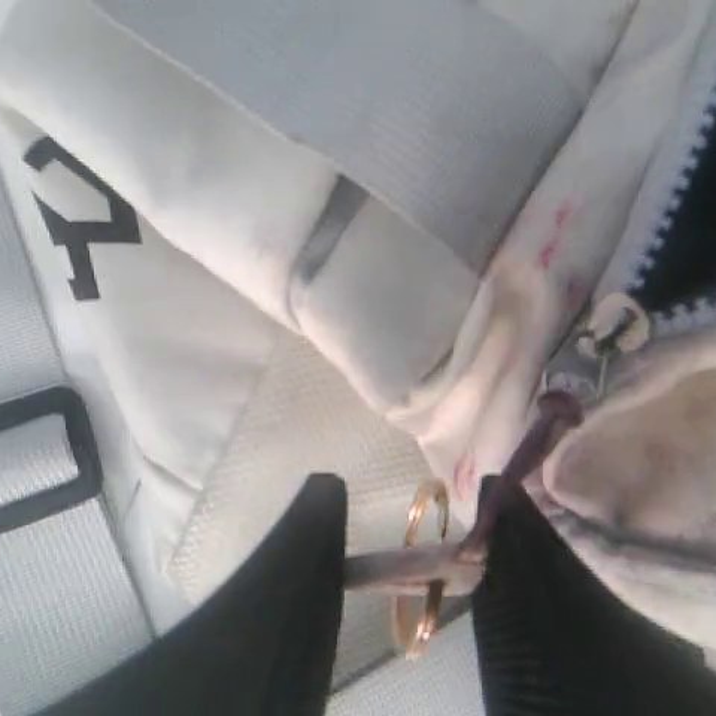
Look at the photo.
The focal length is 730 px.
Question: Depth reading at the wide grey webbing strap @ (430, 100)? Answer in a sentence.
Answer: From where the picture was taken, the wide grey webbing strap @ (430, 100) is about 13.7 cm away.

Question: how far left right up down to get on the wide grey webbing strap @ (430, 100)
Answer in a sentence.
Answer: Depth aside, aligning with the wide grey webbing strap @ (430, 100) needs a move of 0.3 cm to the right and 6.3 cm up.

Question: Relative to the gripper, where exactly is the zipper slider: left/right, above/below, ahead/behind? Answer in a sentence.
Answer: Getting the fingertips onto the zipper slider requires moving 3.5 cm to the right, 2.7 cm up and 1.7 cm forward.

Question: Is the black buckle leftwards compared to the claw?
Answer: yes

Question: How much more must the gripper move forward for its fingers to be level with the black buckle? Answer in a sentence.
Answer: The forward distance from the fingertips along the gripper's axis to the black buckle is 7.0 cm.

